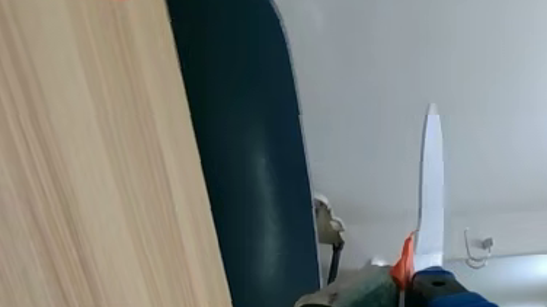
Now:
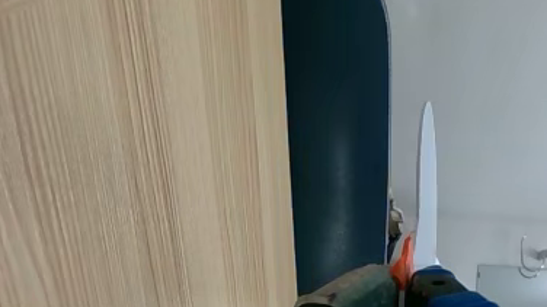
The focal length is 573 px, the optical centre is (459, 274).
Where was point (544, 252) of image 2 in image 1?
[488, 240]
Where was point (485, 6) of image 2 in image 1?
[390, 5]
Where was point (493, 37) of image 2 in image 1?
[404, 34]
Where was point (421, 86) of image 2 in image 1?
[340, 93]
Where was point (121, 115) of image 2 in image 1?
[5, 146]
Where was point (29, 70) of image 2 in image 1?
out of view
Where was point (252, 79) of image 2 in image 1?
[148, 99]
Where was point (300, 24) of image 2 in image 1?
[193, 39]
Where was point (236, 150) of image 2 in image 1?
[142, 172]
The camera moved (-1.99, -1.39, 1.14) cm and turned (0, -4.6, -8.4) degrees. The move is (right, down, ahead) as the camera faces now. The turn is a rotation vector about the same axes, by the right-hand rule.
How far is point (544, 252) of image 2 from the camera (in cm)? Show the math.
Same point in image 1: (488, 240)
Lens distortion: small
With the camera's turn undone = (488, 240) rotated by (0, 4.6, 8.4) degrees = (539, 248)
Disparity in x = 539 − 544 = -5 px, too small to triangulate
Estimated depth ≈ 260.0 cm
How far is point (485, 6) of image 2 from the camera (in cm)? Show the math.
Same point in image 1: (390, 5)
Lens distortion: small
With the camera's turn undone = (390, 5) rotated by (0, 4.6, 8.4) degrees = (476, 2)
Disparity in x = 476 − 485 = -9 px, too small to triangulate
Estimated depth ≈ 126.0 cm
